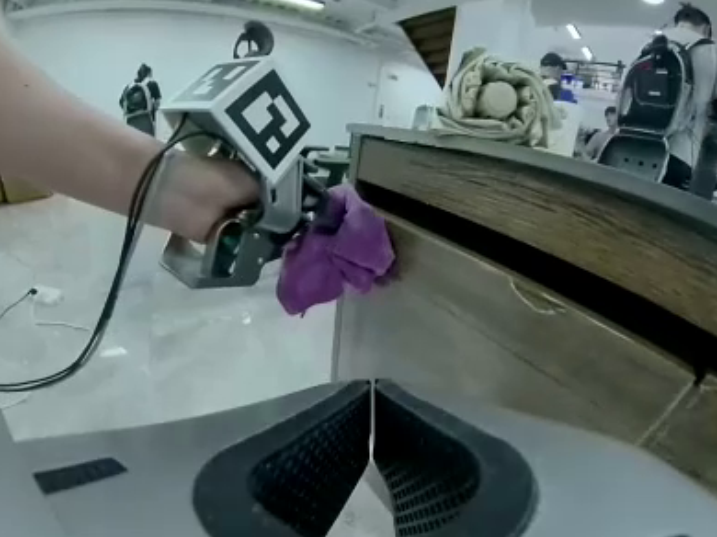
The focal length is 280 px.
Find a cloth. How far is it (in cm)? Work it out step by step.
Pixel: (339, 252)
Edges: (282, 305), (377, 215)
Size in the image = √((377 - 282)² + (305 - 215)²) = 131 px
Actual size ≈ 13.8 cm
Depth = focal length · actual size / size in the image = 280 · 13.8 / 131 = 29.5 cm
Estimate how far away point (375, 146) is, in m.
0.30
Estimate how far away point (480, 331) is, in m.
0.23
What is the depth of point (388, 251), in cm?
29.0
